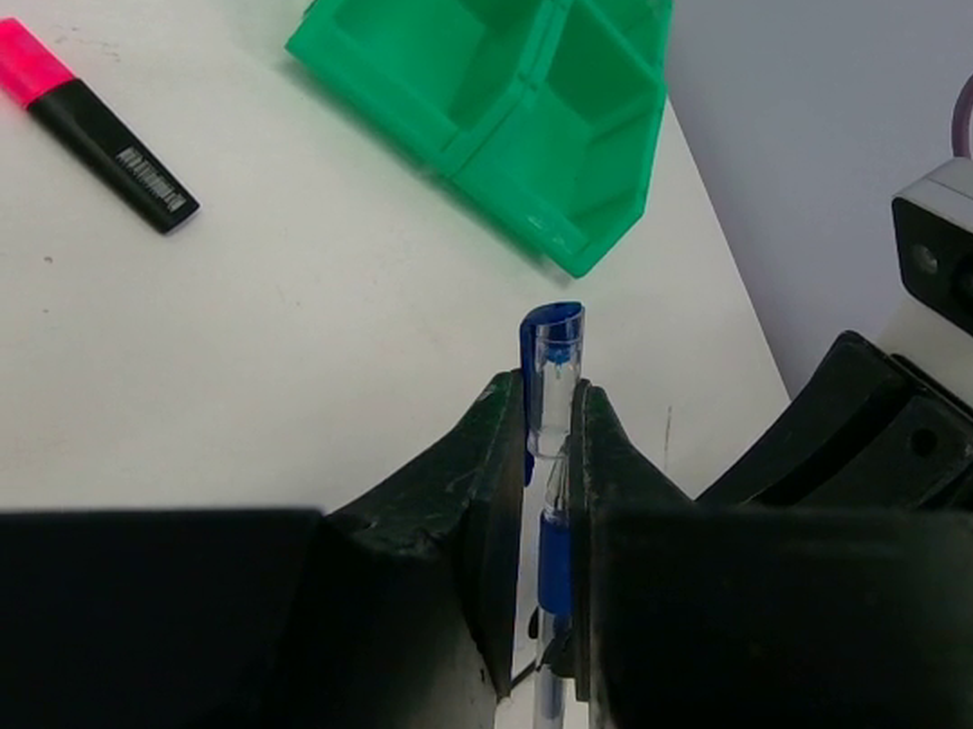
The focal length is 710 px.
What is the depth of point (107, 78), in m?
0.333
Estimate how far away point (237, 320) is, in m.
0.344
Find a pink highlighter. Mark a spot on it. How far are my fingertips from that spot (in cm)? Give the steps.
Where the fingertips would meet: at (548, 398), depth ≈ 14.9 cm
Pink highlighter: at (38, 82), depth ≈ 29.7 cm
Forward = object depth - fingertip depth = 29.7 - 14.9 = 14.8 cm
Right of the fingertips ≈ -22.3 cm
Down from the fingertips ≈ -11.7 cm
Straight-line distance = √(forward² + right² + down²) = √(14.8² + (-22.3)² + (-11.7)²) = 29.2 cm
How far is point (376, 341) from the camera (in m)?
0.399
